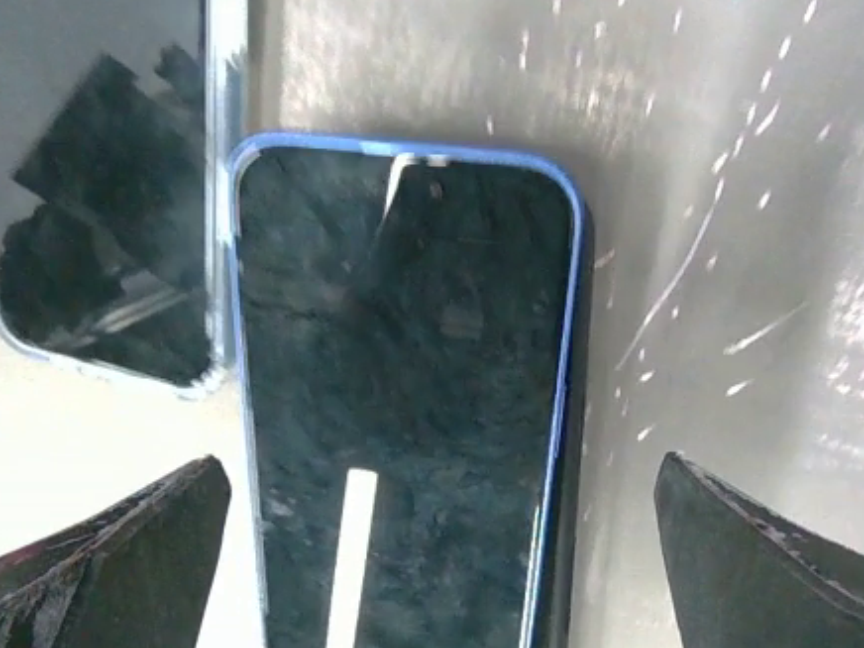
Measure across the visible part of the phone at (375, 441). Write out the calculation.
Actual size ≈ 7.7 cm
Endpoints: (249, 435), (576, 451)
Size in the image = √((576 − 249)² + (451 − 435)²) = 327 px
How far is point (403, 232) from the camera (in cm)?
15.4
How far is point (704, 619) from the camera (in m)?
0.121
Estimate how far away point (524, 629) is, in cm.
18.5
